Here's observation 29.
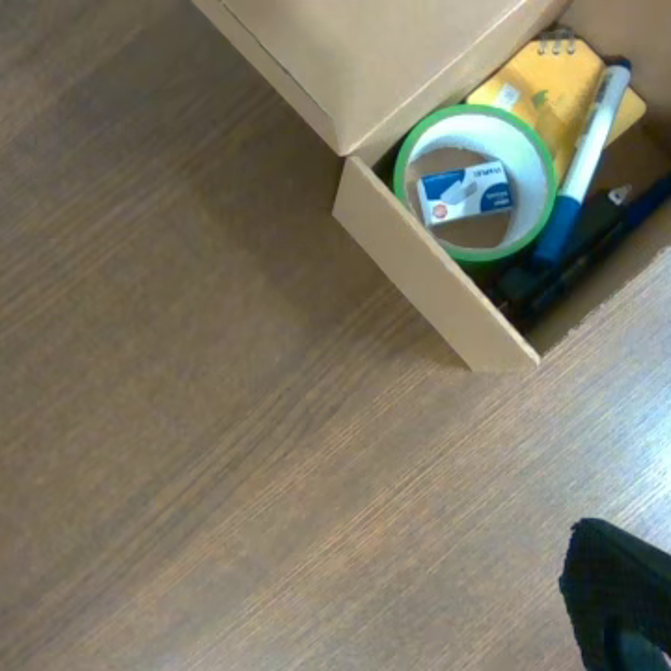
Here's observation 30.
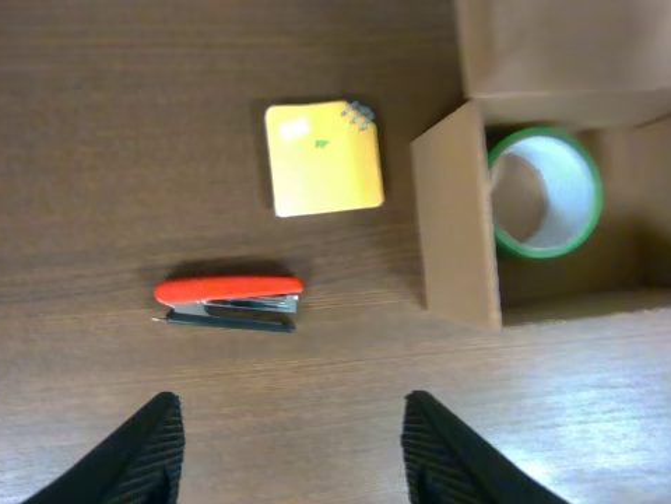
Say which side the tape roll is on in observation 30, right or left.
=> right
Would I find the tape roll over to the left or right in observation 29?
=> right
